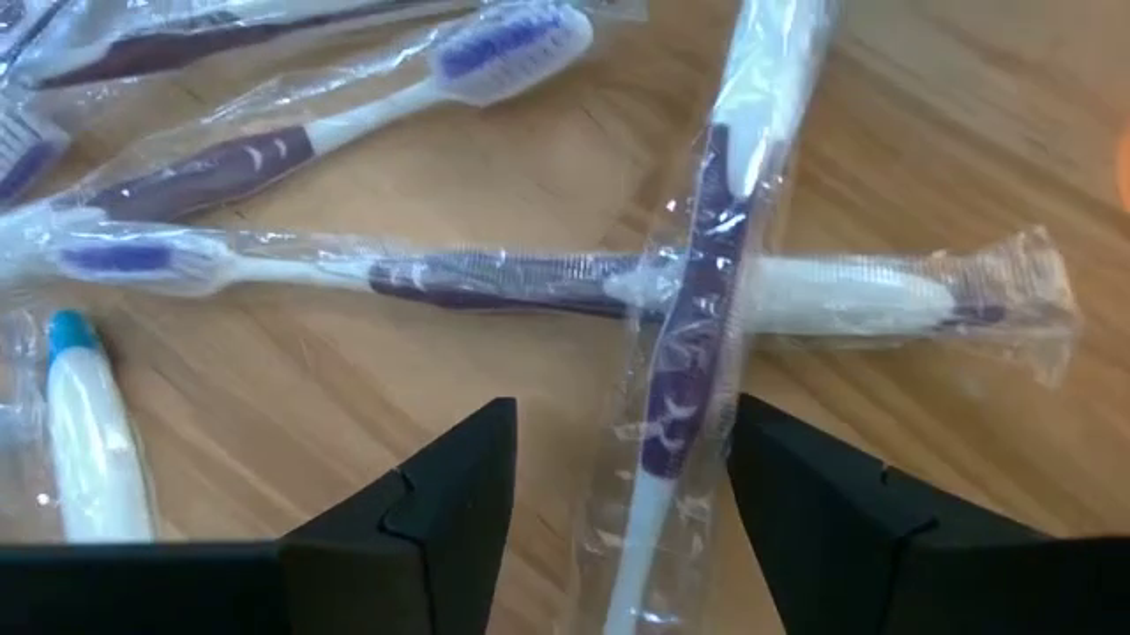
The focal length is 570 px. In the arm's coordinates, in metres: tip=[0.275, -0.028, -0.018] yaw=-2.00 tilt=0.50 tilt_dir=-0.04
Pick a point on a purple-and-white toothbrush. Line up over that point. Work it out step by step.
Purple-and-white toothbrush: pixel (680, 397)
Going straight down, the gripper lands at: (631, 415)
Offset right in the picture: about 0.010 m
Offset up in the picture: about 0.003 m
Picture right, in the arm's axes = (cos(yaw), sin(yaw)) = (cos(-2.00), sin(-2.00)) = (-0.416, -0.909)
Picture up, in the arm's axes = (-sin(yaw), cos(yaw)) = (0.909, -0.416)
Move = offset right * picture right + offset up * picture up = 0.010 * (-0.416, -0.909) + 0.003 * (0.909, -0.416) = (-0.001, -0.010) m
New position = tip + move = (0.275, -0.028) + (-0.001, -0.010) = (0.274, -0.038) m
Length of the move = sqrt((-0.001)^2 + (-0.010)^2) = 0.010 m
Lined up already (within 0.02 m)? 0.010 < 0.02, so yes
